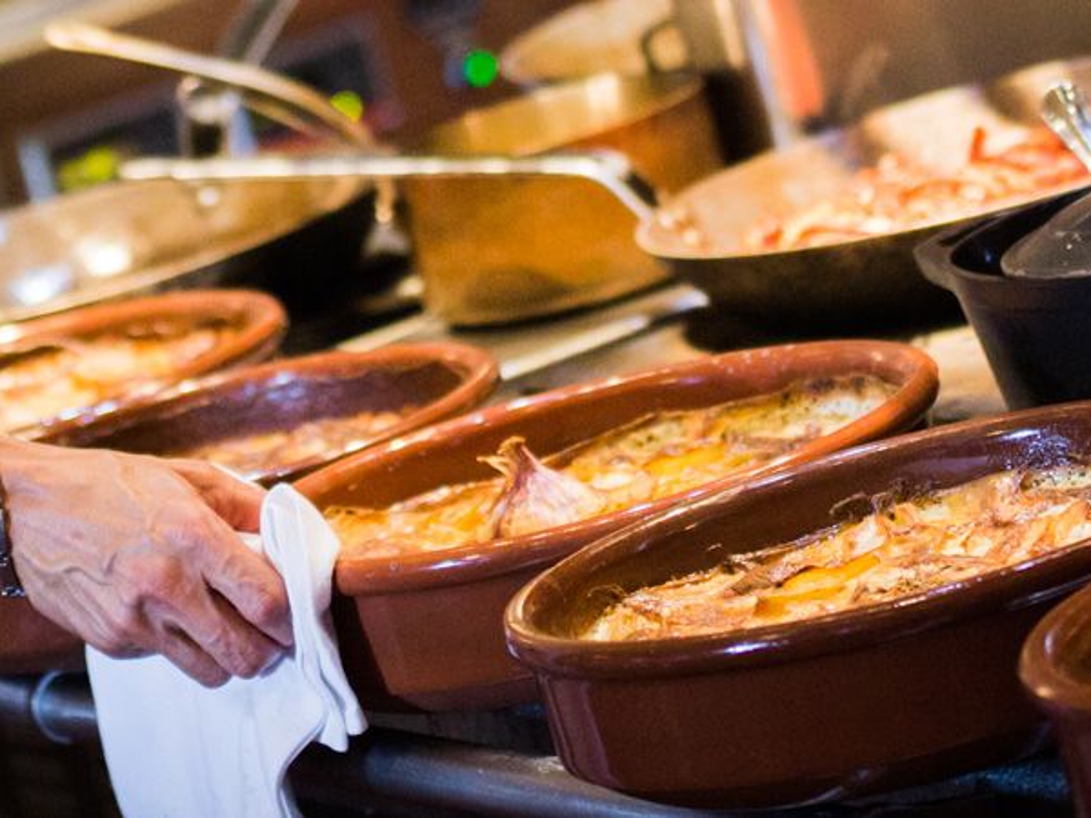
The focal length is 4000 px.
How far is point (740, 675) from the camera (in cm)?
144.8
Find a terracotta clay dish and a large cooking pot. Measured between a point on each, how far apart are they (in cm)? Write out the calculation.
Terracotta clay dish: pixel (480, 571), depth ≈ 160.5 cm
Large cooking pot: pixel (546, 211), depth ≈ 234.6 cm
Offset across the image ≈ 19.6 cm
Depth offset = 234.6 - 160.5 = 74.1 cm
Straight-line distance = √(offset across the image² + depth offset²) = √(19.6² + 74.1²) = 76.6 cm
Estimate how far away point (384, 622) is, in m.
1.644
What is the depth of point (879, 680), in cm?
143.9
